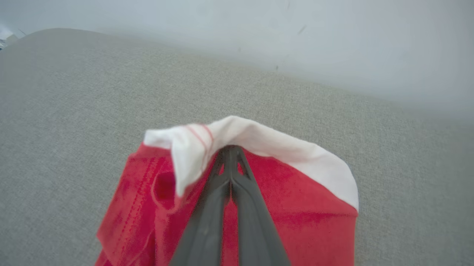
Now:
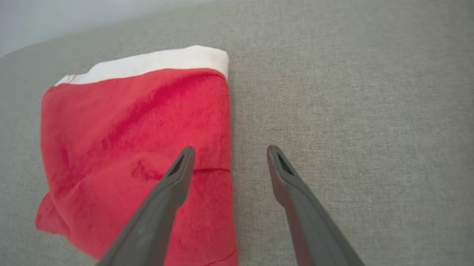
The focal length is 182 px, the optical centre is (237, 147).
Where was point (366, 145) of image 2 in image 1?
out of view
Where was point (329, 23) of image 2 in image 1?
[430, 168]
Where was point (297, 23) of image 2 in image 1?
[399, 155]
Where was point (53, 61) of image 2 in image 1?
[115, 71]
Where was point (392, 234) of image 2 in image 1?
out of view
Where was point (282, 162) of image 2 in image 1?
on the gripper
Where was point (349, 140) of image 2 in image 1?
out of view
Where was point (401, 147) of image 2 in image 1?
out of view
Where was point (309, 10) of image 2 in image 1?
[410, 143]
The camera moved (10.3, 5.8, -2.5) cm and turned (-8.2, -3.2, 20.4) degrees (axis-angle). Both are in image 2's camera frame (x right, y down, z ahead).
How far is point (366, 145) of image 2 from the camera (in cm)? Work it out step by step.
In image 1: out of view, so can't triangulate
Depth by eye: about 14.0 cm
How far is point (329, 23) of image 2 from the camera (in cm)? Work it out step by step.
In image 1: (430, 168)
Lens distortion: too large to triangulate
Depth by eye: about 19.1 cm
